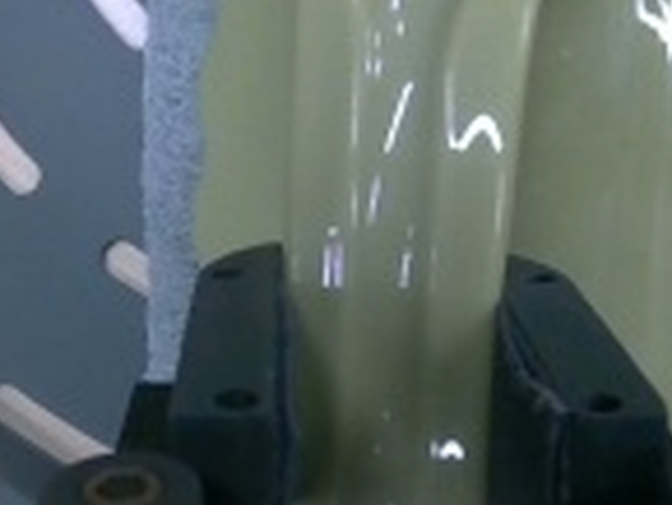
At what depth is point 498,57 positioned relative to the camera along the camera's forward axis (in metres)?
0.095

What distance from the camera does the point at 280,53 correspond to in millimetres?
110

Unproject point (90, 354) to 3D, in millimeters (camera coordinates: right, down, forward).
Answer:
(-53, 22, 216)

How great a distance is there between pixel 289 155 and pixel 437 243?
1.8cm

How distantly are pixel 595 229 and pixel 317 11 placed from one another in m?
0.038

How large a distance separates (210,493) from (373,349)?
1.01 inches

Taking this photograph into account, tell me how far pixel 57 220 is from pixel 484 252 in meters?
0.143

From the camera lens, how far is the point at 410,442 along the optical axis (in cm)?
9.5

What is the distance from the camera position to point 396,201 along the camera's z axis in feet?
0.312

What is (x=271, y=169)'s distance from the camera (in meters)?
0.114

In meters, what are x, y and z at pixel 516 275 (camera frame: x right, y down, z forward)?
(0.018, 0.002, 0.103)

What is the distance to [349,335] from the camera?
3.79 inches

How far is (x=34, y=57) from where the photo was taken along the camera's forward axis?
0.714 ft

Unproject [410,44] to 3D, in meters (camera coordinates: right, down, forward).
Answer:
(0.007, -0.019, 0.095)

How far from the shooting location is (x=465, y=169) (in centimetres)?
9.5

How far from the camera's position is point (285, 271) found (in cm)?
10.4

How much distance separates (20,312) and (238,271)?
129 millimetres
